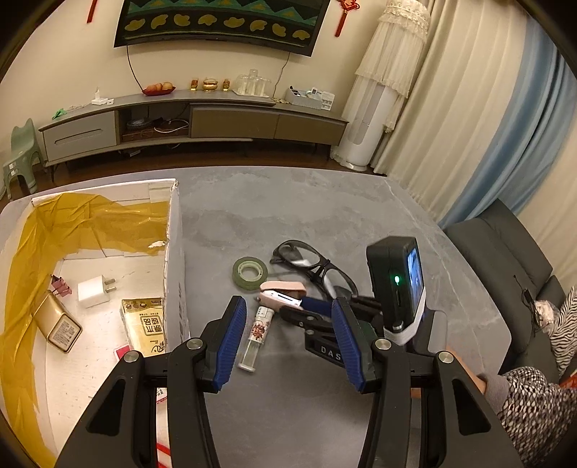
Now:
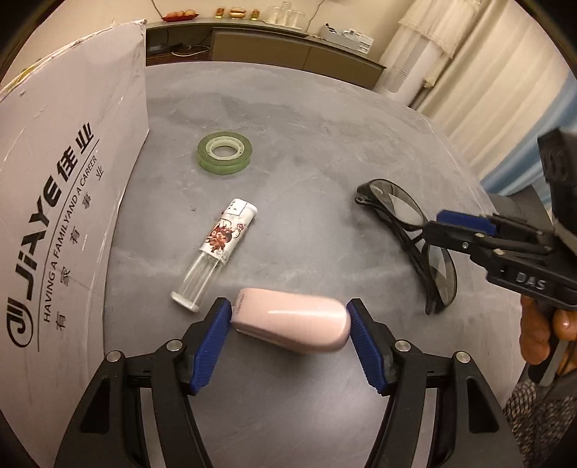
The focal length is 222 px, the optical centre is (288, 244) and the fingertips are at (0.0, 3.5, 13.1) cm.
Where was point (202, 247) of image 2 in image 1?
[249, 337]
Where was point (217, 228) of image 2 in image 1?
[255, 326]
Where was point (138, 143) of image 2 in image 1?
[184, 268]
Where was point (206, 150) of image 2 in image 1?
[238, 274]
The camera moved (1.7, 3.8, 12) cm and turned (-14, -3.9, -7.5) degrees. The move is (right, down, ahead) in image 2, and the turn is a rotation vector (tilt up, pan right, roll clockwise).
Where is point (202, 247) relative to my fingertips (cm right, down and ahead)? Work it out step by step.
Same point in image 1: (249, 337)
Lens distortion: small
With the camera's turn undone = (249, 337) rotated by (14, 3.9, 7.5) degrees = (259, 273)
Disparity in x = 259 - 202 = 57 px
Pixels from centre = 259 - 288 = -29 px
Depth = (focal length × move right - pixels from centre × move ahead) / disparity = (222 × 1.7 - (-29) × 12) / 57 = (377.4 - (-348)) / 57 = 725.4 / 57 = 12.7 cm
Right of the camera ≈ -5.2 cm
Down from the camera ≈ 0.2 cm
From the fingertips = (right, down, depth) - fingertips = (-5.2, 0.2, 12.7) - (0.0, 3.5, 13.1) = (-5.2, -3.3, -0.4) cm
Is that point where the fingertips would close? no
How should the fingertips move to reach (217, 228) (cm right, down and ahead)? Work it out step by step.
Same point in image 1: (255, 326)
Lens distortion: small
With the camera's turn undone = (255, 326) rotated by (14, 3.9, 7.5) degrees = (265, 264)
Disparity in x = 265 - 217 = 48 px
Pixels from centre = 265 - 288 = -23 px
Depth = (focal length × move right - pixels from centre × move ahead) / disparity = (222 × 1.7 - (-23) × 12) / 48 = (377.4 - (-276)) / 48 = 653.4 / 48 = 13.6 cm
Right of the camera ≈ -4.5 cm
Down from the camera ≈ -1.0 cm
From the fingertips = (right, down, depth) - fingertips = (-4.5, -1.0, 13.6) - (0.0, 3.5, 13.1) = (-4.5, -4.5, 0.5) cm
Is that point where the fingertips would close? no
